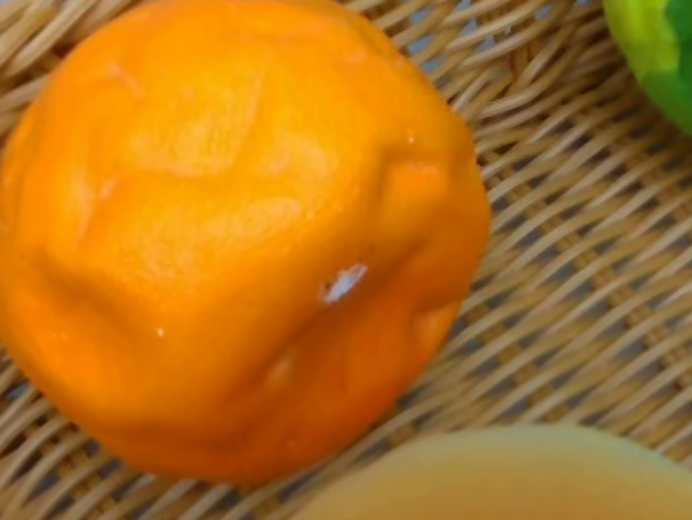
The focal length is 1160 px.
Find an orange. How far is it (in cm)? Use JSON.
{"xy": [237, 232], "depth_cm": 15.4}
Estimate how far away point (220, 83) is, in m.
0.156
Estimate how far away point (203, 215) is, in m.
0.153
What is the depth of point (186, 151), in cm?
15.3
